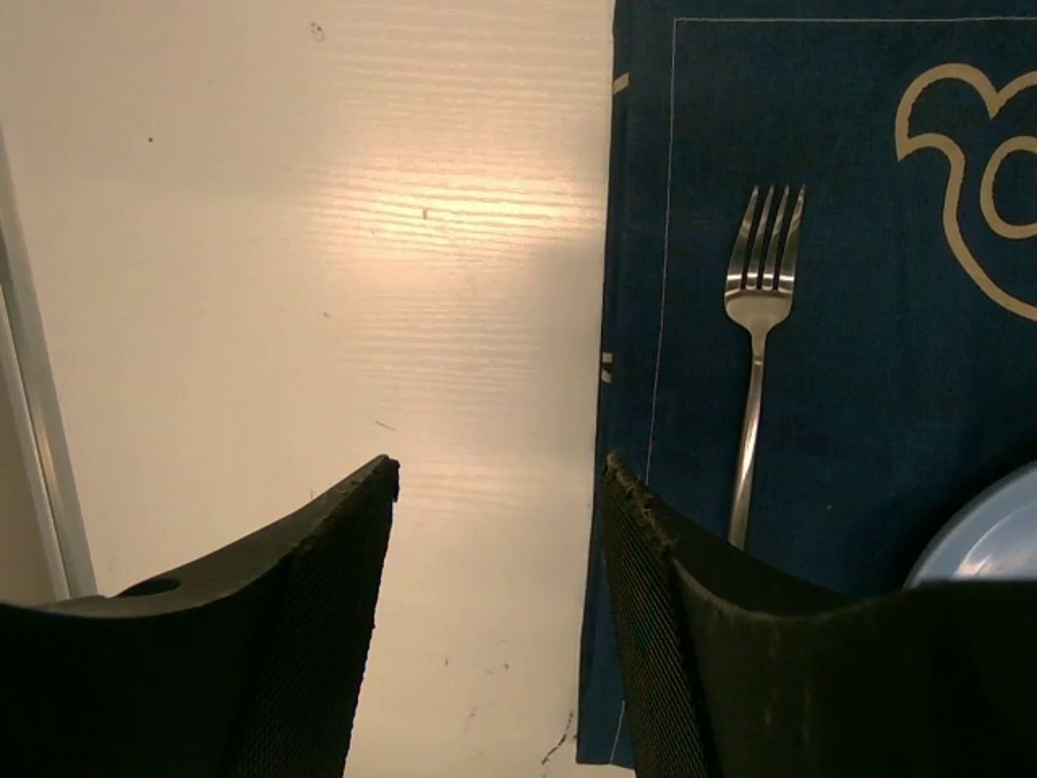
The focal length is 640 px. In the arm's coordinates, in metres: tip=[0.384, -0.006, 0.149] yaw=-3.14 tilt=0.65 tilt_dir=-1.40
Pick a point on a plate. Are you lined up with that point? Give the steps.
Plate: at (989, 542)
Spot straight below the gripper: (545, 359)
Offset right in the picture ~ 0.188 m
Offset up in the picture ~ -0.069 m
Picture right, in the arm's axes = (cos(yaw), sin(yaw)) = (cos(-3.14), sin(-3.14)) = (-1.000, -0.002)
Picture up, in the arm's axes = (-sin(yaw), cos(yaw)) = (0.002, -1.000)
Move = offset right * picture right + offset up * picture up = 0.188 * (-1.000, -0.002) + (-0.069) * (0.002, -1.000) = (-0.188, 0.069) m
New position = tip + move = (0.384, -0.006) + (-0.188, 0.069) = (0.196, 0.063) m
Distance to move = sqrt((-0.188)**2 + 0.069**2) = 0.200 m
Lined up (within 0.02 m)? 0.200 >= 0.02, so no
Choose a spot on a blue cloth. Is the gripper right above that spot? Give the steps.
Blue cloth: at (901, 380)
Spot straight below the gripper: (545, 359)
Offset right in the picture ~ 0.146 m
Offset up in the picture ~ -0.003 m
Picture right, in the arm's axes = (cos(yaw), sin(yaw)) = (cos(-3.14), sin(-3.14)) = (-1.000, -0.002)
Picture up, in the arm's axes = (-sin(yaw), cos(yaw)) = (0.002, -1.000)
Move = offset right * picture right + offset up * picture up = 0.146 * (-1.000, -0.002) + (-0.003) * (0.002, -1.000) = (-0.146, 0.003) m
New position = tip + move = (0.384, -0.006) + (-0.146, 0.003) = (0.238, -0.003) m
Distance to move = sqrt((-0.146)**2 + 0.003**2) = 0.146 m
Lined up (within 0.02 m)? 0.146 >= 0.02, so no
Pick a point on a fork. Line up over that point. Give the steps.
Fork: at (757, 292)
Spot straight below the gripper: (545, 359)
Offset right in the picture ~ 0.085 m
Offset up in the picture ~ 0.031 m
Picture right, in the arm's axes = (cos(yaw), sin(yaw)) = (cos(-3.14), sin(-3.14)) = (-1.000, -0.002)
Picture up, in the arm's axes = (-sin(yaw), cos(yaw)) = (0.002, -1.000)
Move = offset right * picture right + offset up * picture up = 0.085 * (-1.000, -0.002) + 0.031 * (0.002, -1.000) = (-0.085, -0.031) m
New position = tip + move = (0.384, -0.006) + (-0.085, -0.031) = (0.299, -0.037) m
Distance to move = sqrt((-0.085)**2 + (-0.031)**2) = 0.090 m
Lined up before the move (within 0.02 m)? 0.090 >= 0.02, so no
